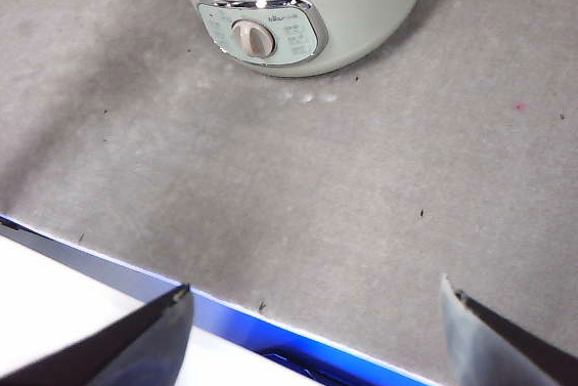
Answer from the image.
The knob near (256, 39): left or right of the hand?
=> left
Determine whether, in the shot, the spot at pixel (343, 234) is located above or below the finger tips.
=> above
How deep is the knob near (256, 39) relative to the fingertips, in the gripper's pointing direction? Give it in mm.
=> 324
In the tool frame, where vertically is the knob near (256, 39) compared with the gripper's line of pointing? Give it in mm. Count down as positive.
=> -62
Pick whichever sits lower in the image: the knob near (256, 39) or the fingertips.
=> the fingertips
